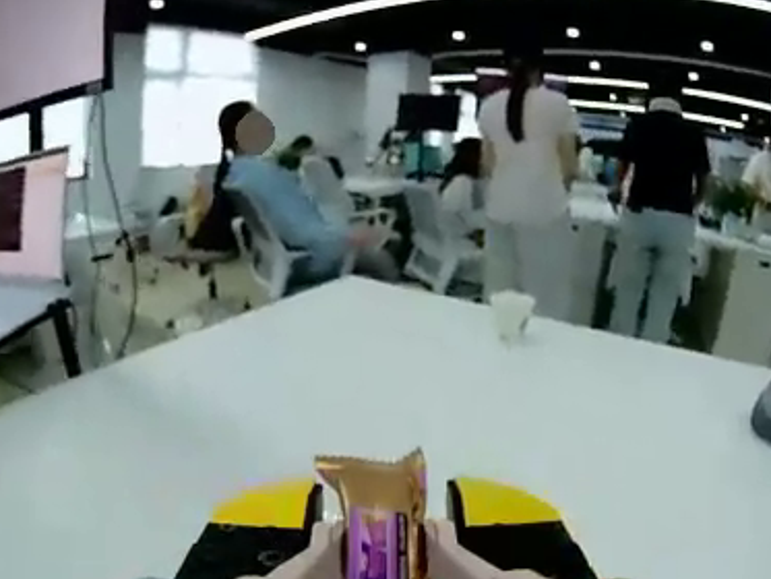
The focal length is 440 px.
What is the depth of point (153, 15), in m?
3.812
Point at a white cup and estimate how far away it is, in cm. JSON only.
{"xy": [511, 315], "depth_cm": 70.5}
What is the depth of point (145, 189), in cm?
375.0
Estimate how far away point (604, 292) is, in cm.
241.7
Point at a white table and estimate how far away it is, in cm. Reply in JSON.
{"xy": [606, 449], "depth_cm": 43.9}
